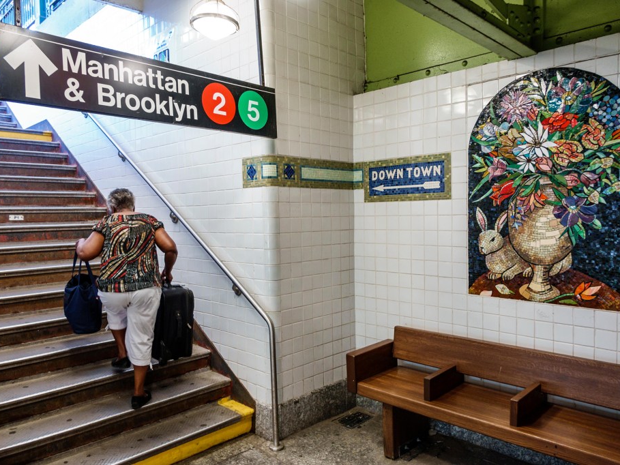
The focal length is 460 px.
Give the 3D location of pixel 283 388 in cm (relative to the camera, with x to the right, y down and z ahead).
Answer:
(-21, 123, 361)

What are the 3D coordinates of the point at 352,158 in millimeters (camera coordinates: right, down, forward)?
(391, -673, 4184)

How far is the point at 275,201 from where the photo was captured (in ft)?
11.6

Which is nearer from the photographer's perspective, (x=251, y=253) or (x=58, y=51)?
(x=58, y=51)

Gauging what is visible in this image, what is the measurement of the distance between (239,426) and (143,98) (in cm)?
252

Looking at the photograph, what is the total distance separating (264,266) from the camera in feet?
11.7

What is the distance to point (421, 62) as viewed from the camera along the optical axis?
3.75m

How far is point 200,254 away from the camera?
409cm

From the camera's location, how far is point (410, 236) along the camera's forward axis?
379 cm

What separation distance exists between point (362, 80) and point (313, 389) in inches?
109

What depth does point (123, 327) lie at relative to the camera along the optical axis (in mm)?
3429

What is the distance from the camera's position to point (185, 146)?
414 cm

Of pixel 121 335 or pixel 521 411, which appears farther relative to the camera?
pixel 121 335

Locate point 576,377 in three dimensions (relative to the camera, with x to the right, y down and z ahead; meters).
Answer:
(1.65, 0.90, 2.86)

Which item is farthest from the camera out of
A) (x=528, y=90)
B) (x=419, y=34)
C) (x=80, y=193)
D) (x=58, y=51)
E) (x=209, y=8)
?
(x=80, y=193)

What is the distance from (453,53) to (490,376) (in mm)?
2417

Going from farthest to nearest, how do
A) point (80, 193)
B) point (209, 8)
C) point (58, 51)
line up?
point (80, 193) > point (209, 8) > point (58, 51)

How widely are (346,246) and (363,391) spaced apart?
129 centimetres

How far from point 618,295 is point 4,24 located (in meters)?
3.49

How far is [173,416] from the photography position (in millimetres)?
3509

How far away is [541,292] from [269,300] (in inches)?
76.3

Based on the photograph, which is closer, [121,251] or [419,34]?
[121,251]

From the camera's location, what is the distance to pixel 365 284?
4.14 metres
